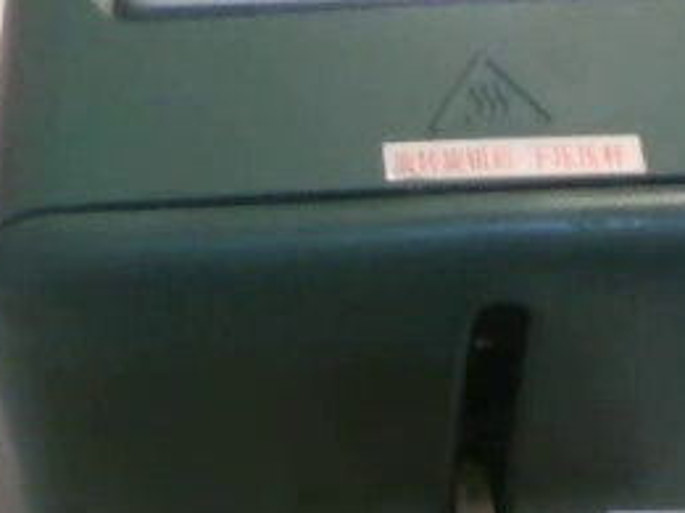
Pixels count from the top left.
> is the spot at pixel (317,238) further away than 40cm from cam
nope
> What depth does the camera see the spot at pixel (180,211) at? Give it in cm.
18.5cm
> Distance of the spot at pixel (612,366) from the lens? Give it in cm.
20.0cm
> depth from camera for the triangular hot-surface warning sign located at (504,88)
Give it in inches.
7.8in
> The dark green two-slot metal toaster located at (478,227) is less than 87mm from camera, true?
nope
